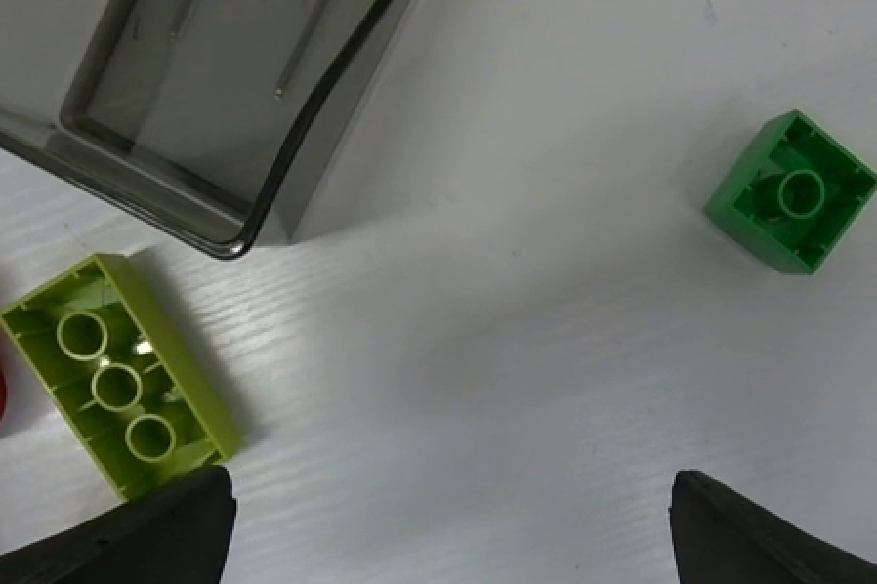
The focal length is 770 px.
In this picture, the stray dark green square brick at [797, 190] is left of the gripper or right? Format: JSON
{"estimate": "right"}
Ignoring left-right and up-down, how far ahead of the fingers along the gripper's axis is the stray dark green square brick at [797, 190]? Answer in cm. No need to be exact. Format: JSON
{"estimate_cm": 10}
